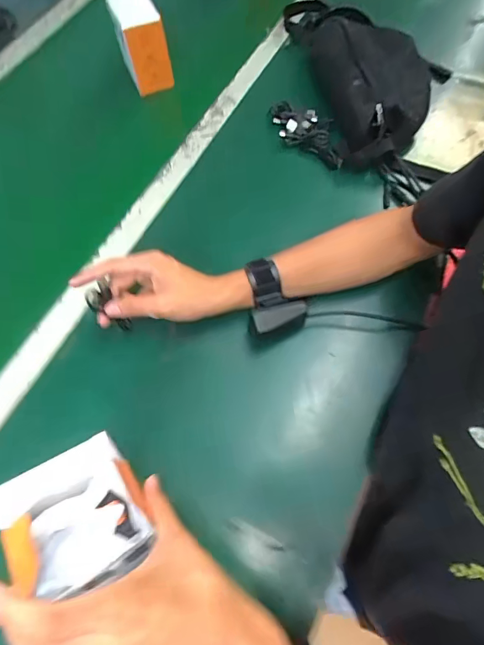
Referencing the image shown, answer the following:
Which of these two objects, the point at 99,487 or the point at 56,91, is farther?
the point at 56,91

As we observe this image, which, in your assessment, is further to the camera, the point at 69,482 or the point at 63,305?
the point at 63,305

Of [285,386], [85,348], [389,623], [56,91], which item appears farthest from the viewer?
[56,91]

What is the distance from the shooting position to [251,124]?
2.187 ft

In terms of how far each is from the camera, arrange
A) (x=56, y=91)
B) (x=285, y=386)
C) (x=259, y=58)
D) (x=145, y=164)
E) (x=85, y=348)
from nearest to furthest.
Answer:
(x=85, y=348)
(x=285, y=386)
(x=259, y=58)
(x=56, y=91)
(x=145, y=164)

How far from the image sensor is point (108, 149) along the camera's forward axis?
1117 millimetres

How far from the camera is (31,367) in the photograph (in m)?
0.516

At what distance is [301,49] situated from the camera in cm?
69.3

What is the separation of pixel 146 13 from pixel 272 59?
24.1 centimetres

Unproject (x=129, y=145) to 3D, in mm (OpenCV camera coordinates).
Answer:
(-324, -507, 1177)

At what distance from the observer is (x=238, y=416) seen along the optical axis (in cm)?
60.3

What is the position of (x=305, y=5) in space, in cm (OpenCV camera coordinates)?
(11.9, -59.0, 76.5)

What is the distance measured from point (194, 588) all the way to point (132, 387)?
11.78 inches

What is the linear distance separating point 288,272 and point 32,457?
380 millimetres

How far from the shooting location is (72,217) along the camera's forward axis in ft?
3.696

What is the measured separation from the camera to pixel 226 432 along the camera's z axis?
59.9 centimetres

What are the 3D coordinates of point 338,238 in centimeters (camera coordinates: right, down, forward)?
(11.5, -10.0, 48.9)

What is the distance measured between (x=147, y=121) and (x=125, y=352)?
0.848 meters

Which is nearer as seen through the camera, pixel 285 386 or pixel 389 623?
pixel 389 623

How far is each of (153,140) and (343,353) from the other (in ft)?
3.034

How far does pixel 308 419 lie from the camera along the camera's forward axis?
0.614 metres

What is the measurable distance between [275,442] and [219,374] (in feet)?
0.440

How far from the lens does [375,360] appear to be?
597 mm
